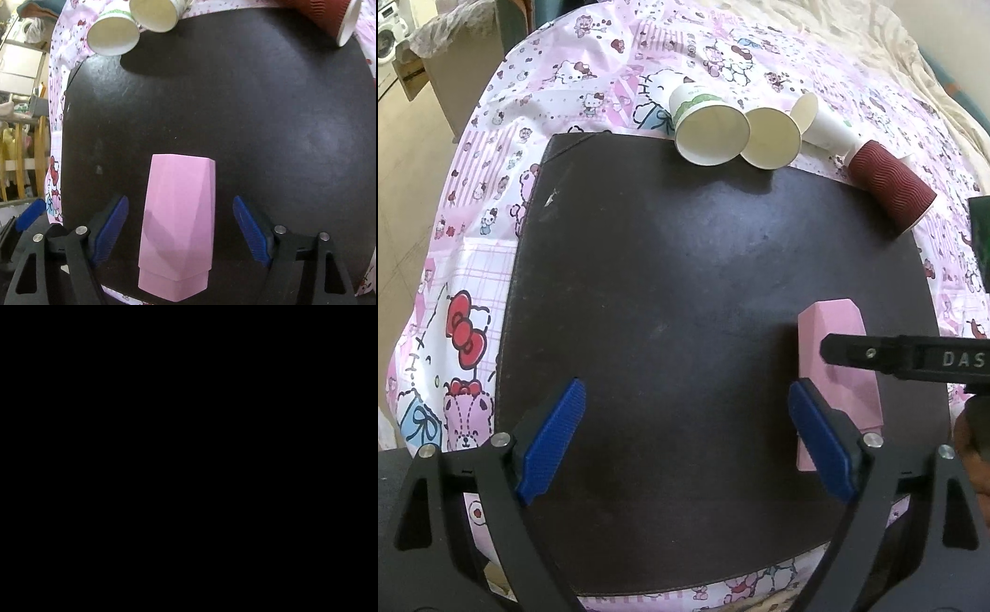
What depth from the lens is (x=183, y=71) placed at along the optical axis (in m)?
0.171

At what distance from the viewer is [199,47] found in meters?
0.165

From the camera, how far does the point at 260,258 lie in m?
0.063

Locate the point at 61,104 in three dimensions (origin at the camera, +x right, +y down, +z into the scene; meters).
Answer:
(-0.247, -0.096, 0.250)

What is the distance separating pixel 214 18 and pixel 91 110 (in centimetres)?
21.6

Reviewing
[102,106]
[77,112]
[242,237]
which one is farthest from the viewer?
[77,112]

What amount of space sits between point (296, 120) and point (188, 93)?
114 mm

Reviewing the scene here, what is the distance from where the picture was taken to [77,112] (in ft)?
0.749

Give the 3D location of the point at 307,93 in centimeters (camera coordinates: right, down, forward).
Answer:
(11.9, -5.8, 12.8)

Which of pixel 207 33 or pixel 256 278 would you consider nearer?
pixel 256 278

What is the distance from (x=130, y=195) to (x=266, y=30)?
0.255m

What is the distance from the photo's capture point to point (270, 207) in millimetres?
139

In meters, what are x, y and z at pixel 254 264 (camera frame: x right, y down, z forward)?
(0.072, 0.119, 0.139)

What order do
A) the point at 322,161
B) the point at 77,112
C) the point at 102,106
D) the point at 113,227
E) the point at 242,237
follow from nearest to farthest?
1. the point at 113,227
2. the point at 322,161
3. the point at 242,237
4. the point at 102,106
5. the point at 77,112

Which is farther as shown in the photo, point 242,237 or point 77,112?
point 77,112

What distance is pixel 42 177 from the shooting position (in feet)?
3.346

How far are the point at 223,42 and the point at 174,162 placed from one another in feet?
0.479

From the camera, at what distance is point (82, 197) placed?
21.9cm

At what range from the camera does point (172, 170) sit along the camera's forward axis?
118 mm

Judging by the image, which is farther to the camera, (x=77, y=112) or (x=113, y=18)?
(x=77, y=112)

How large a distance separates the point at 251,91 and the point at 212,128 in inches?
2.16

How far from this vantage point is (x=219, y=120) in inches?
6.23

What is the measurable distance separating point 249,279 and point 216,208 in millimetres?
99
